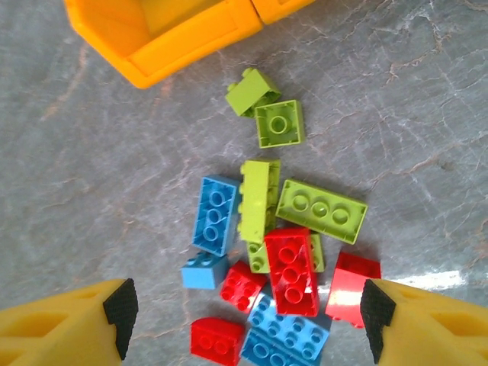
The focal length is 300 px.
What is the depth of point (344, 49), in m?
0.218
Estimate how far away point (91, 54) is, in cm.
31.0
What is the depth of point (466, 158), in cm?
19.9
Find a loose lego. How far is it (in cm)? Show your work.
Location: (289, 268)
Opposite edges: (286, 228), (298, 315)
Apparent size = sqrt((298 - 286)^2 + (315 - 228)^2) = 88 px
Physical size: about 6.7 cm
Depth = focal length * physical size / apparent size = 300 * 6.7 / 88 = 22.8 cm
